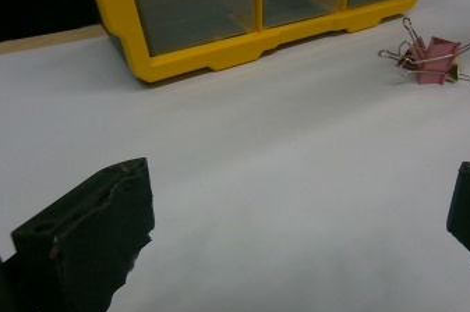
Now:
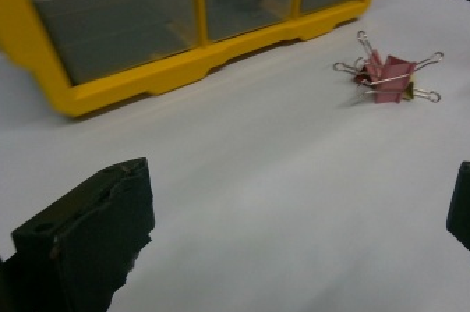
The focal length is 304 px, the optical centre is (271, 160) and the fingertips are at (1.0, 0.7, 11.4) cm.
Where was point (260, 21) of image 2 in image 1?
[310, 13]
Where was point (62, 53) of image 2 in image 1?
[146, 30]
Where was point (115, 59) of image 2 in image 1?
[185, 36]
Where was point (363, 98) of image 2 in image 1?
[406, 79]
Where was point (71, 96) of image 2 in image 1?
[149, 63]
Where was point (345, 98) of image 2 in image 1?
[387, 79]
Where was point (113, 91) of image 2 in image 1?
[182, 63]
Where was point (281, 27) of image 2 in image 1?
[329, 17]
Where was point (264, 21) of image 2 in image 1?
[313, 12]
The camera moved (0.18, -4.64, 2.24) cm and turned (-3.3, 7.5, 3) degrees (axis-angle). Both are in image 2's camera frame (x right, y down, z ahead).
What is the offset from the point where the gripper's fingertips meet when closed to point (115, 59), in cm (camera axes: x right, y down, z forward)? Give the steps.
Match in image 1: (185, 36)
Lens distortion: small
Corrected for the turn = (185, 36) rotated by (3.3, -7.5, -3) degrees = (130, 14)
Shift in y = 14 - 59 = -45 px
Pixels from centre = 14 - 160 = -146 px
Depth = (focal length × move down - pixels from centre × move ahead) / shift = (304 × (-4.64) - (-146) × 2.24) / (-45) = (-1410.56 - (-327.04)) / (-45) = -1083.52 / (-45) = 24.1 cm
Right of the camera ≈ -12.6 cm
Down from the camera ≈ -8.1 cm
Offset = (right, down, depth) - fingertips = (-12.6, -8.1, 24.1) - (1.0, 0.7, 11.4) = (-13.6, -8.8, 12.7) cm
Between the fingers? no
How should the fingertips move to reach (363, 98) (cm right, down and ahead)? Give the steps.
Match in image 1: (406, 79)
Lens distortion: small
Corrected for the turn = (406, 79) rotated by (3.3, -7.5, -3) degrees = (358, 58)
Shift in y = 58 - 98 = -40 px
Pixels from centre = 58 - 160 = -102 px
Depth = (focal length × move down - pixels from centre × move ahead) / shift = (304 × (-4.64) - (-102) × 2.24) / (-40) = (-1410.56 - (-228.48)) / (-40) = -1182.08 / (-40) = 29.6 cm
Right of the camera = (x - centre x) × depth / focal length = (363 - 271) × 29.6 / 304 = 9.0 cm
Down from the camera = (y - centre y) × depth / focal length = (98 - 160) × 29.6 / 304 = -6.0 cm
Offset = (right, down, depth) - fingertips = (9.0, -6.0, 29.6) - (1.0, 0.7, 11.4) = (8.0, -6.7, 18.2) cm
Between the fingers? no
